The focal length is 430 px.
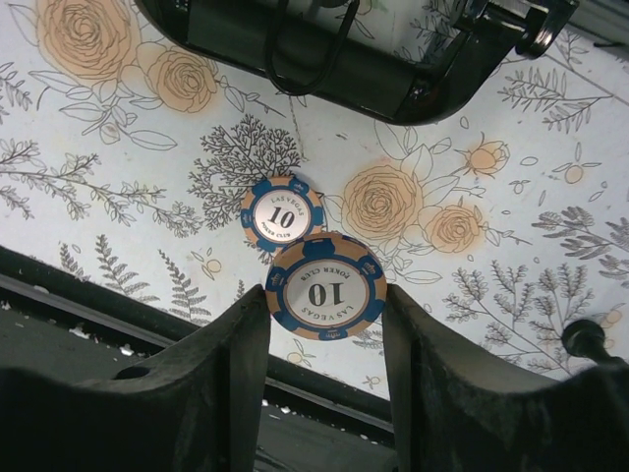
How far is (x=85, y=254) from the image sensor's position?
0.707ft

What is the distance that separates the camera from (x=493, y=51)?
150 millimetres

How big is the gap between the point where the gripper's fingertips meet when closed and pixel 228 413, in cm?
6.7

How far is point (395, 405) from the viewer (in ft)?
0.39

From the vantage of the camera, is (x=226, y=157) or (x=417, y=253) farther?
(x=417, y=253)

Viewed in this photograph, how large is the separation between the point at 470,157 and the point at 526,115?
0.102 ft

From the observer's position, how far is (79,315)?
0.765ft

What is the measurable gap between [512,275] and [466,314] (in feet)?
0.11

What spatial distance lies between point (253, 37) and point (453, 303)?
6.66 inches

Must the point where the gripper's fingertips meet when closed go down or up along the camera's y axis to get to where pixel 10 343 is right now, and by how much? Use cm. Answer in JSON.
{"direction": "down", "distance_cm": 3.9}

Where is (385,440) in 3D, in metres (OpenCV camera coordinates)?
(0.047, 0.135, 0.278)

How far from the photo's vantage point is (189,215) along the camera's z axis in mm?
209

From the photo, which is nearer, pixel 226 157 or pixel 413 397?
pixel 413 397

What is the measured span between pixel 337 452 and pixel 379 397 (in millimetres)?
52

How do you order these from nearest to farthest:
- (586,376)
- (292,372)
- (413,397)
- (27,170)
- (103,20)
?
(586,376), (413,397), (103,20), (27,170), (292,372)

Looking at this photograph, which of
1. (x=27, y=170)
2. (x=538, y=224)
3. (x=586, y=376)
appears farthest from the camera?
(x=538, y=224)

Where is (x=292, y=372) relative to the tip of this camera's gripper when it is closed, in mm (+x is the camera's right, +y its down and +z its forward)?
(-17, 61, 104)

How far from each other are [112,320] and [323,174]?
14.2 centimetres

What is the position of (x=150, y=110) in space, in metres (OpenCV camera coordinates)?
(-0.072, -0.055, 0.189)

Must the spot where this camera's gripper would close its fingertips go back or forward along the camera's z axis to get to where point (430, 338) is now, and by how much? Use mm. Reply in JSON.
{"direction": "back", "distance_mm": 57}

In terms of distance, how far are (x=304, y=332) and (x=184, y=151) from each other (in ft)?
0.34

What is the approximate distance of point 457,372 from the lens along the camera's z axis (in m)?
0.07

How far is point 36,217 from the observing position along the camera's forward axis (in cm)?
20.7

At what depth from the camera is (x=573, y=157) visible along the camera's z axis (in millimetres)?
204

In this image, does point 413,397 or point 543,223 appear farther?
point 543,223

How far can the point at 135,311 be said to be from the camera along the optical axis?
23.4 centimetres

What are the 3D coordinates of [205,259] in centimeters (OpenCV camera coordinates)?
(-5.5, 1.2, 21.9)
